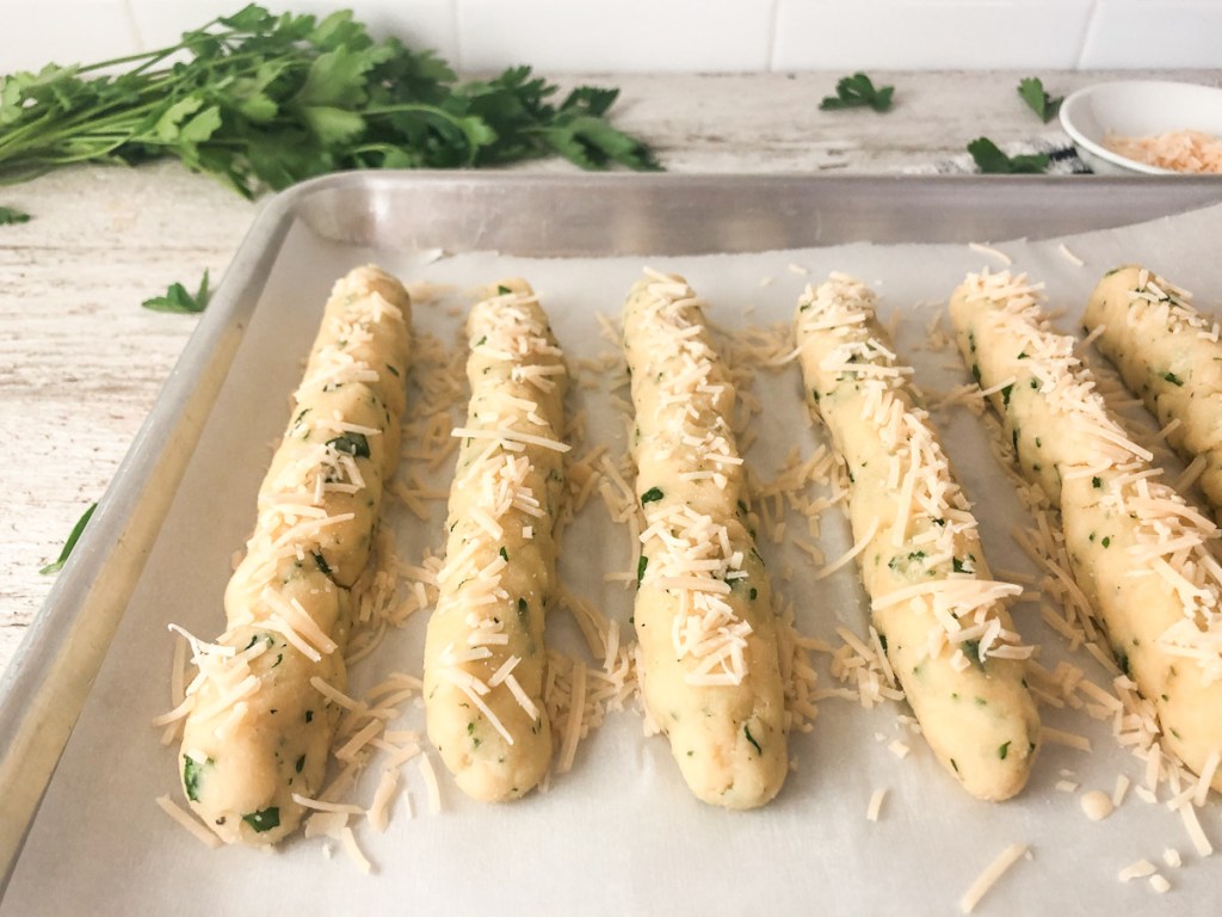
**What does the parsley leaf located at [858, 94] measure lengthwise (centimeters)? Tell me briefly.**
Somewhere around 3.5 cm.

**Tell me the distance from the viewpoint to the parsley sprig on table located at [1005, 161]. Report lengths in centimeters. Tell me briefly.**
Roughly 59.6 cm from the viewpoint.

